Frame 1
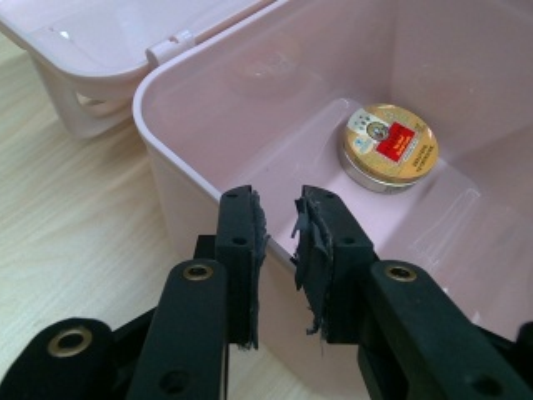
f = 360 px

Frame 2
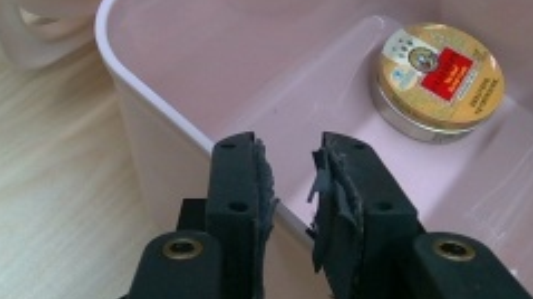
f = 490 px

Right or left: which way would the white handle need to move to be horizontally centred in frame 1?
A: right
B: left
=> A
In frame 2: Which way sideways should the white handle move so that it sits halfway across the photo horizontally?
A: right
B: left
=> A
